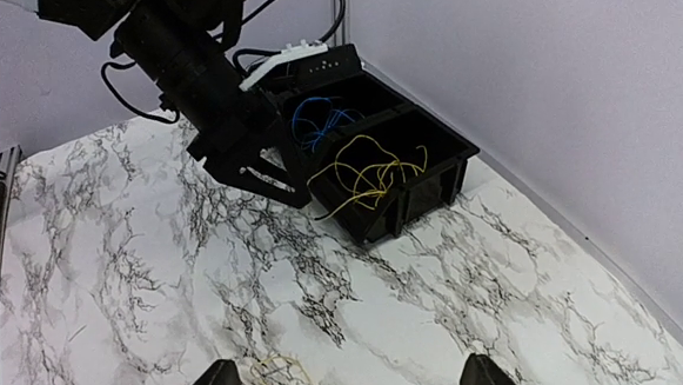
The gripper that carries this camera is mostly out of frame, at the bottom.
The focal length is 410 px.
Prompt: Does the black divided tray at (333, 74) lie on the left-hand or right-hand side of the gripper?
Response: Left, judging by the image.

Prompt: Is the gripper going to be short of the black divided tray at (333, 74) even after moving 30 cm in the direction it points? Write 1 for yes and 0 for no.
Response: 0

